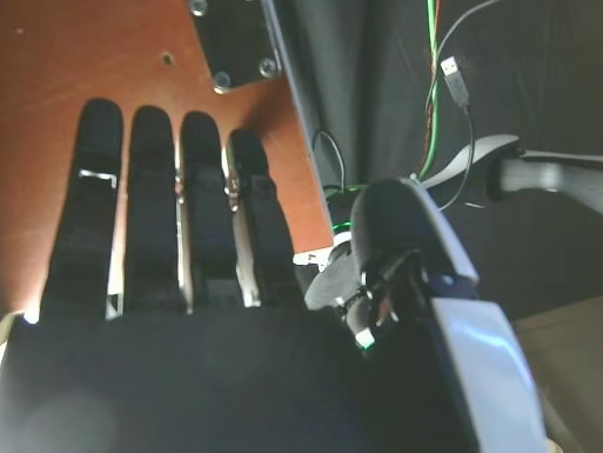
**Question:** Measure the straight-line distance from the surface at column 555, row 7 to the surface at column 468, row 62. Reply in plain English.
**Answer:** Somewhere around 0.184 meters.

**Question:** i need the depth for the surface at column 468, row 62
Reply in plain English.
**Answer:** Its depth is about 0.735 meters.

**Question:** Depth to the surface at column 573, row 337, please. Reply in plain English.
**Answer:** Roughly 2.181 meters from the viewpoint.

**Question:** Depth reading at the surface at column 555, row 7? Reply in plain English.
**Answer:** Roughly 0.717 meters.

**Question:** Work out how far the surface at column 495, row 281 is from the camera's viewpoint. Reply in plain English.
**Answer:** Roughly 0.990 meters.

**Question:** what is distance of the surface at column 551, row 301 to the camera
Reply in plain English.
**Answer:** 1.034 meters.

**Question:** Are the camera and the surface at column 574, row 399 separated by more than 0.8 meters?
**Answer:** Yep

